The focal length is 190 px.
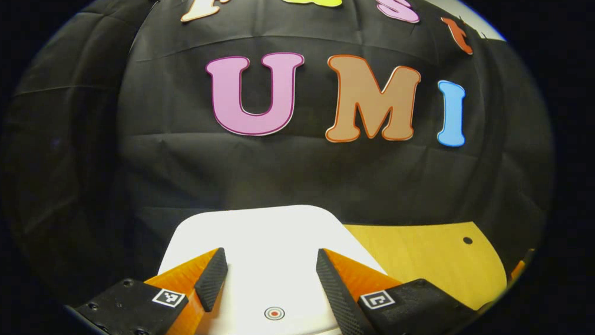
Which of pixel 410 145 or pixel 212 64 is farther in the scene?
pixel 410 145

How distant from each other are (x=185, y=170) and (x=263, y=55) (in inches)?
21.32

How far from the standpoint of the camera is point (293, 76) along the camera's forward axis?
49.0 centimetres

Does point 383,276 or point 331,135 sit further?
point 331,135

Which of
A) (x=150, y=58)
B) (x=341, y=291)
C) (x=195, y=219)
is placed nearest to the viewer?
(x=341, y=291)

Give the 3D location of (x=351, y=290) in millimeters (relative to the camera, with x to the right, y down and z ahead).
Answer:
(35, 81, 83)

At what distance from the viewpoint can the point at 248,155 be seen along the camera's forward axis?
59.1 centimetres

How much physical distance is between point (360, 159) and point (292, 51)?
1.441ft

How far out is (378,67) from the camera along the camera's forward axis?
1.532 ft

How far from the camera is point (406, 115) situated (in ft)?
1.692

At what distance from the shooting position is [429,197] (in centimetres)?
60.2

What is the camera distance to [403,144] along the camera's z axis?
55.3cm

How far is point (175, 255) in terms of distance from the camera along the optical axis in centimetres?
14.3

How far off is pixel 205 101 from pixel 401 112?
641 millimetres

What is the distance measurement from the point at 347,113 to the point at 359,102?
0.055 m

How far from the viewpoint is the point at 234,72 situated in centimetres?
48.9

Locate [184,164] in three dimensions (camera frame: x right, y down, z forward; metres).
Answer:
(-0.423, -0.012, 0.605)

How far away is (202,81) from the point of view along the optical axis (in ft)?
1.645

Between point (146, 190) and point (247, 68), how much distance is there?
702 millimetres

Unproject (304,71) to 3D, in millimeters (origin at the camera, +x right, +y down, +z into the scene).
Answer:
(30, -321, 486)

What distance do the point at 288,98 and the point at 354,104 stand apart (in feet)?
0.649

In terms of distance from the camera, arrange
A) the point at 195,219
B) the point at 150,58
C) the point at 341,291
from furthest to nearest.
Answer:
the point at 150,58
the point at 195,219
the point at 341,291

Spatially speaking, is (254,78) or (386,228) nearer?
(254,78)
